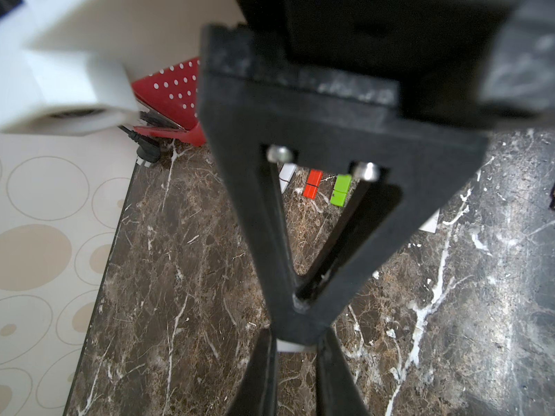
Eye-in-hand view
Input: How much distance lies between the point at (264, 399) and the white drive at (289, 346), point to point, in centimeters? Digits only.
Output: 3.5
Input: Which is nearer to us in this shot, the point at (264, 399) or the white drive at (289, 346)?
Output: point at (264, 399)
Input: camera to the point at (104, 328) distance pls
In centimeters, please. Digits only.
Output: 46.1
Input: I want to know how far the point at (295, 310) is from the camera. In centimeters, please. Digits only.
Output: 8.0
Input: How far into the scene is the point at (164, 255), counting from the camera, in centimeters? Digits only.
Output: 43.0
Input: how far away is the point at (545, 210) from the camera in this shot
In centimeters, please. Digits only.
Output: 22.1
